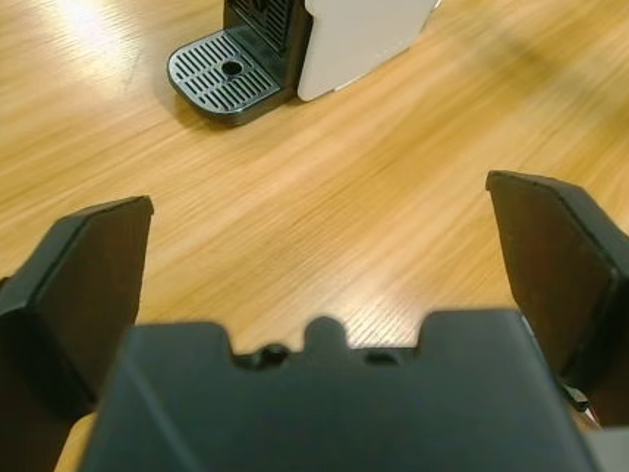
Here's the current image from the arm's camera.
How much more distant from the viewpoint is the surface at (594, 52) than the surface at (295, 288)?
1) 35.1 cm 2) 53.0 cm 3) 23.3 cm 4) 80.0 cm
3
Is the surface at (430, 54) nearer to the camera than the surface at (75, 35), or the other way round?
1) the surface at (430, 54) 2) the surface at (75, 35)
2
Check which of the surface at (201, 101) and the surface at (16, 418) is farther from the camera.
1) the surface at (201, 101) 2) the surface at (16, 418)
1
